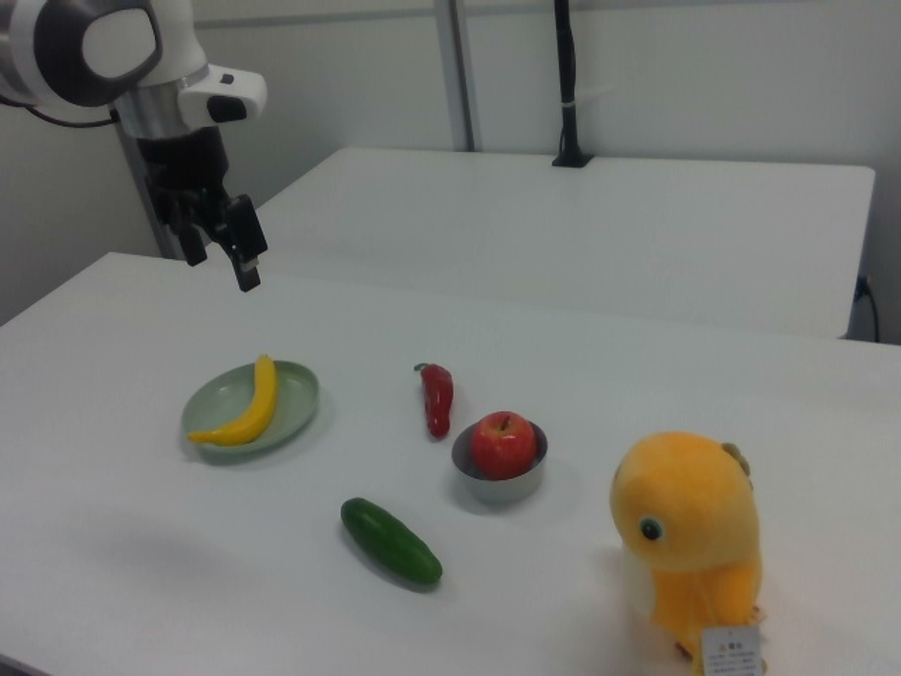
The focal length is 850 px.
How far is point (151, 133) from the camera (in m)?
0.75
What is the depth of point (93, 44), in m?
0.64
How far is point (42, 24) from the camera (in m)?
0.62
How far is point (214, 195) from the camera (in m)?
0.81
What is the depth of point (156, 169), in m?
0.79
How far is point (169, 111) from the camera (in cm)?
74.5
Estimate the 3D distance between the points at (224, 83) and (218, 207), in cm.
11.7
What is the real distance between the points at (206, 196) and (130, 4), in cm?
19.2
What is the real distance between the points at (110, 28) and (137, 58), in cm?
3.1
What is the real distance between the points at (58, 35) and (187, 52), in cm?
13.3
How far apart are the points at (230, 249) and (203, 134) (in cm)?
11.1
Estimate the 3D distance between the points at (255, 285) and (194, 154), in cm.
14.7
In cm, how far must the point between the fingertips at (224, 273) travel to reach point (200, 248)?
4.7
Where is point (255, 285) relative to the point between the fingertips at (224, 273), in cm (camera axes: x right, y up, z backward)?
3.9, -1.3, 2.7
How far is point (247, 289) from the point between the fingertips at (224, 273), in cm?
5.0
